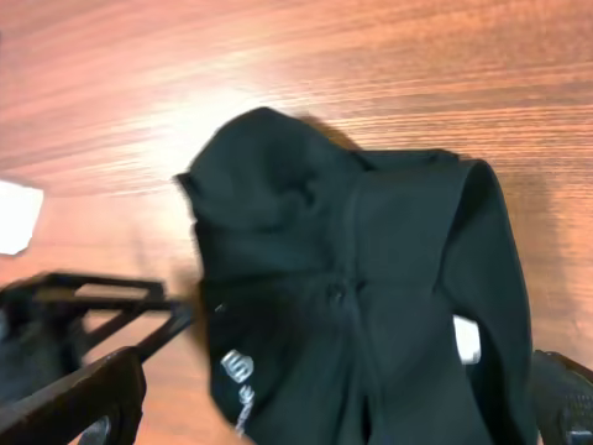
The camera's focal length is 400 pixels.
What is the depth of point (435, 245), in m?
0.245
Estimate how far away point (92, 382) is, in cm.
7.4
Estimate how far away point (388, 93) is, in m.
0.289
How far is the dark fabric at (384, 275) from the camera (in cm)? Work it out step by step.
Actual span ≈ 21.4 cm
Edge pixels: (203, 280), (520, 273)
Span in pixels = √((520 - 203)² + (280 - 273)²) = 317 px
Distance from the camera = focal length · actual span / span in pixels = 400 · 21.4 / 317 = 27.0 cm
